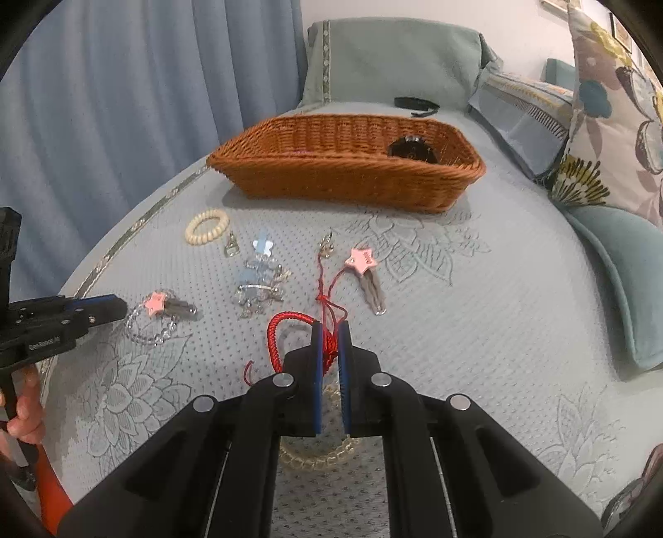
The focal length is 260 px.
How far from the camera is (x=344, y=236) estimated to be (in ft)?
0.733

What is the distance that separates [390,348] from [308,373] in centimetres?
7.9

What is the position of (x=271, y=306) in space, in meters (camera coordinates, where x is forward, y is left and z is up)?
(0.178, 0.042, -0.026)

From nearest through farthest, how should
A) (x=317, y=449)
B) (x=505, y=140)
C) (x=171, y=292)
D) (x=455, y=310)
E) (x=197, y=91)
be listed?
(x=317, y=449) < (x=455, y=310) < (x=171, y=292) < (x=505, y=140) < (x=197, y=91)

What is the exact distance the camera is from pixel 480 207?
0.834 ft

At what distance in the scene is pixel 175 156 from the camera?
0.535 meters

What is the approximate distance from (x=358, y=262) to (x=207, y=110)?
0.690m

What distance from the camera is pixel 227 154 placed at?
26.3 cm

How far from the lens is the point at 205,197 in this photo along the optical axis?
31.6cm

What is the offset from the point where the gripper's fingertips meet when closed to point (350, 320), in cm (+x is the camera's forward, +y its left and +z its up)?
(3.5, -1.2, 0.3)

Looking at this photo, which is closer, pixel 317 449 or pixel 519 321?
pixel 317 449

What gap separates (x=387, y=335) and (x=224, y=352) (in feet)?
0.351

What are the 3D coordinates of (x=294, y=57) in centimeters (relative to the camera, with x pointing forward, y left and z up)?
(87.1, 16.4, 98.1)

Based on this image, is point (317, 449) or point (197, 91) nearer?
point (317, 449)

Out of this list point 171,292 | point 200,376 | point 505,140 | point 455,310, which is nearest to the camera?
point 200,376

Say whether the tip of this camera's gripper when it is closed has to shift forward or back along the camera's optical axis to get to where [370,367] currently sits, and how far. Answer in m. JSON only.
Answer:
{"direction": "back", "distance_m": 0.043}

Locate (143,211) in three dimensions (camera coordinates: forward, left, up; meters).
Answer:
(0.343, 0.319, 0.098)

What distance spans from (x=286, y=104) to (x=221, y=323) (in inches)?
42.47

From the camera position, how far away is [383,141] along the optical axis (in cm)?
33.0

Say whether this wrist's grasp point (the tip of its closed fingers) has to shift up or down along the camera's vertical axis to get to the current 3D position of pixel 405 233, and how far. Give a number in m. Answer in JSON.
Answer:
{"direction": "up", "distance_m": 0.069}

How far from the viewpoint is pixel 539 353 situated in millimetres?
129

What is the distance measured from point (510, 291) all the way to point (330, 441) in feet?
0.563

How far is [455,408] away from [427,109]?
102.4 centimetres

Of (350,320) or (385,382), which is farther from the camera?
(350,320)

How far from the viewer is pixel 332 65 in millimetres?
862

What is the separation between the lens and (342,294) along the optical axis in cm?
18.0

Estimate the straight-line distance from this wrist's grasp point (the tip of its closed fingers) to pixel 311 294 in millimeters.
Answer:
57
